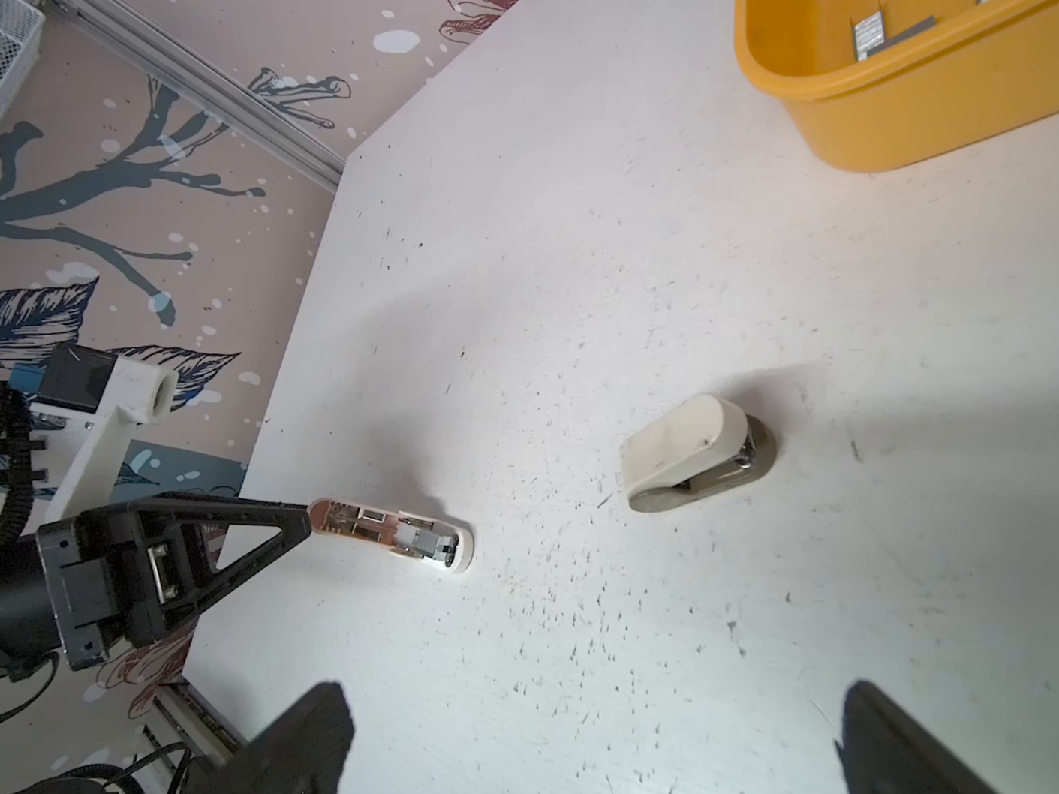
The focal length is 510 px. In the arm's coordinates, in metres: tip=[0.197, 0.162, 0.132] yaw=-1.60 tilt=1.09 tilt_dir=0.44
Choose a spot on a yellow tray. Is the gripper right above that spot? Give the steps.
Yellow tray: pixel (1003, 61)
Going straight down, the gripper lands at: (815, 689)
Offset right in the picture ≈ 0.105 m
Offset up in the picture ≈ 0.166 m
Picture right, in the arm's axes = (cos(yaw), sin(yaw)) = (cos(-1.60), sin(-1.60)) = (-0.029, -1.000)
Picture up, in the arm's axes = (-sin(yaw), cos(yaw)) = (1.000, -0.029)
Move = offset right × picture right + offset up × picture up = 0.105 × (-0.029, -1.000) + 0.166 × (1.000, -0.029) = (0.163, -0.110) m
New position = tip + move = (0.197, 0.162) + (0.163, -0.110) = (0.360, 0.052) m
Distance to move = √(0.163² + (-0.110)²) = 0.197 m
Lined up (within 0.02 m)? 0.197 ≥ 0.02, so no
